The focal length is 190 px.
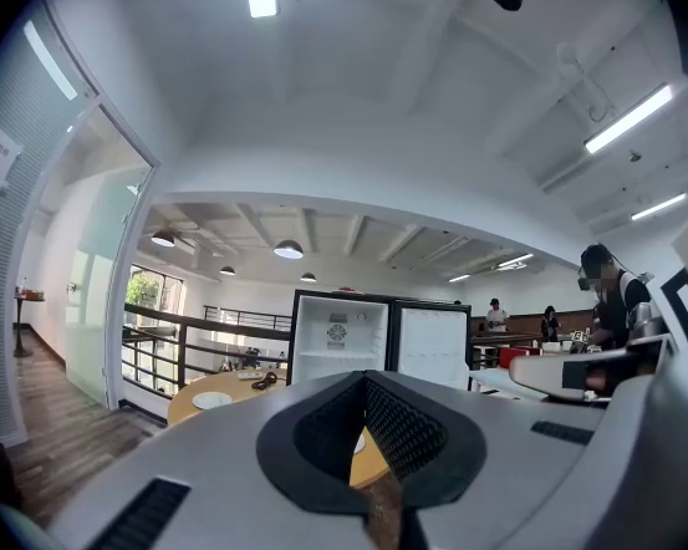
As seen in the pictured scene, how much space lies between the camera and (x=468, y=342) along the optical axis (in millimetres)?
728

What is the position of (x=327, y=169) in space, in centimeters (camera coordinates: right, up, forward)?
(-16.6, 100.4, 167.7)

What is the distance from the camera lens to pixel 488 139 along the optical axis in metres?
1.941

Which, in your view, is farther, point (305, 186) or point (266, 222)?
point (266, 222)

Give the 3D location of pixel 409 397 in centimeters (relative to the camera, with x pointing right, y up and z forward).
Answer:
(2.9, -5.5, 7.2)

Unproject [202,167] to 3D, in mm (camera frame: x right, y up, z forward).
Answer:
(-1494, 1120, 1588)

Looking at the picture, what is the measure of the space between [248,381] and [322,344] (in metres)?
0.436

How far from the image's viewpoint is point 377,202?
1.637 m

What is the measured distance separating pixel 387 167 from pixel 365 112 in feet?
3.127

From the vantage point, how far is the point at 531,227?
1.862 meters

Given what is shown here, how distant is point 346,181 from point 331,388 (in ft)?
6.014

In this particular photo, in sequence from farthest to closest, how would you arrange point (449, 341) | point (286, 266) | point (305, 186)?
1. point (286, 266)
2. point (305, 186)
3. point (449, 341)

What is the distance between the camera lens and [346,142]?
5.846 ft

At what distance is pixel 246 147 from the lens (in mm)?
1682

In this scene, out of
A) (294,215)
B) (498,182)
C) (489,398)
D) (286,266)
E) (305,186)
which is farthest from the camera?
(286,266)

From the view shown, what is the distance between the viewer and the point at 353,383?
0.092 meters

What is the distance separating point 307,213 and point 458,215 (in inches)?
134.97

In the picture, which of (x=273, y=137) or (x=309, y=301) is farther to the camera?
(x=273, y=137)

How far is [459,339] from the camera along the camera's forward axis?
0.730 meters

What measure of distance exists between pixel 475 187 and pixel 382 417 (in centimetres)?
262.2

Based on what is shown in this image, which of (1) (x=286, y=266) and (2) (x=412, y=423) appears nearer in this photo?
(2) (x=412, y=423)

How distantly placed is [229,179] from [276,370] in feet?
5.617

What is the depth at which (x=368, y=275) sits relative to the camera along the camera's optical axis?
19.527 ft
